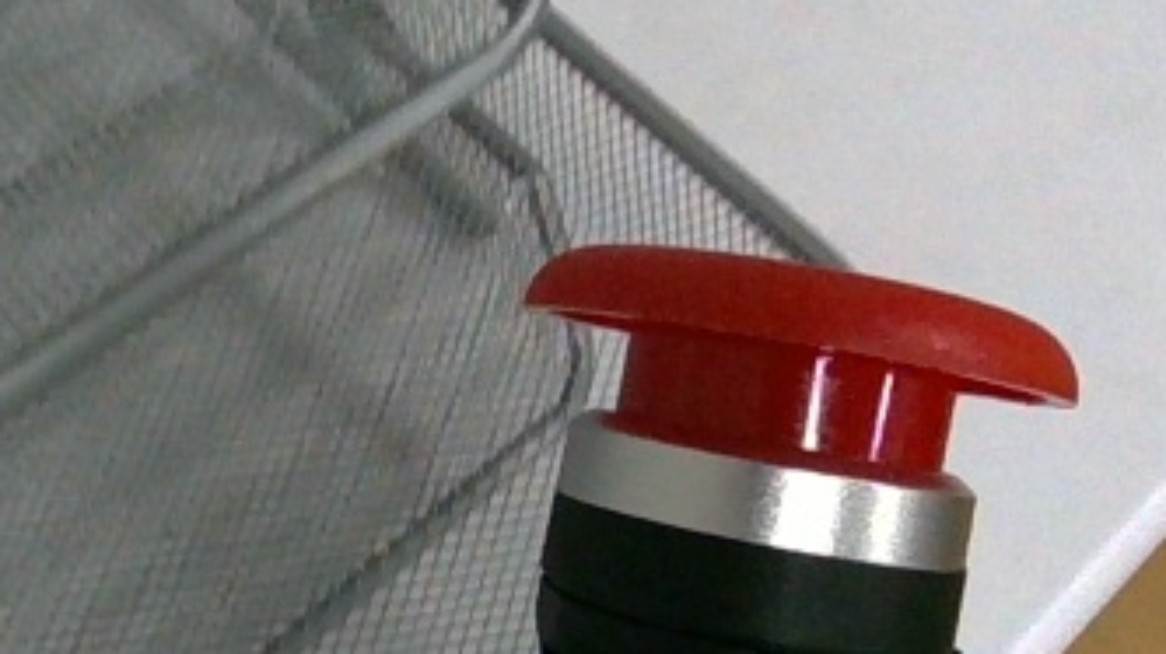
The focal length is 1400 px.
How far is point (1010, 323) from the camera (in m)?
0.086
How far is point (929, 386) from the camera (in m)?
0.088
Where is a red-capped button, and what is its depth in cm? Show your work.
Location: (779, 361)
Edges: (782, 462), (814, 268)
Span in pixels = sqrt((814 - 782)^2 + (462 - 268)^2) = 197 px
Actual span: about 1.2 cm
Depth = focal length * actual span / span in pixels = 1400 * 1.2 / 197 = 8.5 cm
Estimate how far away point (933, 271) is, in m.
0.403
